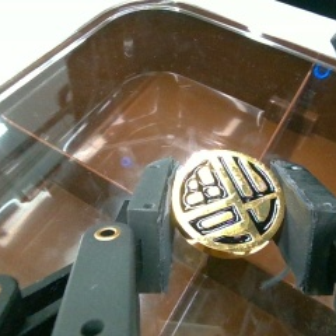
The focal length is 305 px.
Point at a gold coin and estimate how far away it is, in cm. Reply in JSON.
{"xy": [226, 207], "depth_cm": 8.9}
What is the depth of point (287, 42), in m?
0.182
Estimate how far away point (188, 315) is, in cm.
15.0
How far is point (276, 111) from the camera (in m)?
0.212
